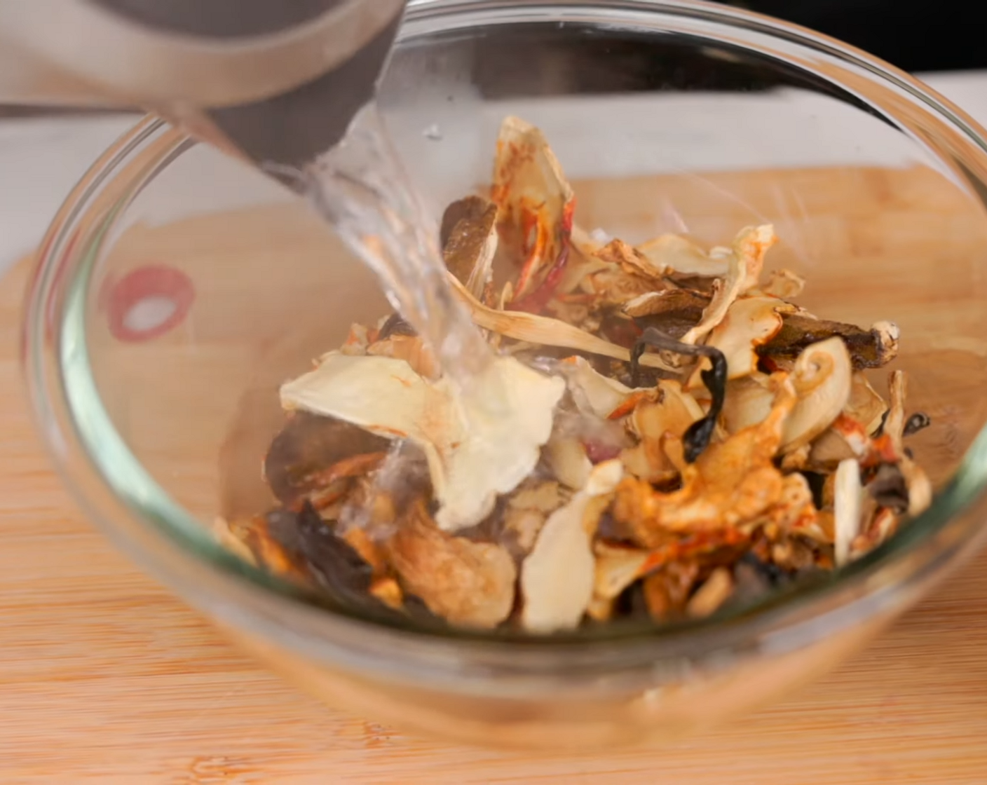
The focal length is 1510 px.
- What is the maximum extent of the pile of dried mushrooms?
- About 152 millimetres.
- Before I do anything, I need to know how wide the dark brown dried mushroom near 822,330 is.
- About 12 millimetres.
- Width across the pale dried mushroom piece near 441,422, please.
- About 39 millimetres.
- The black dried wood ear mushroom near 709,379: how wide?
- About 20 millimetres.
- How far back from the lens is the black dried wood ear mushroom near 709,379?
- About 329 millimetres.
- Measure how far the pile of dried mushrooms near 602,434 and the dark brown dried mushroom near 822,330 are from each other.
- About 56 millimetres.
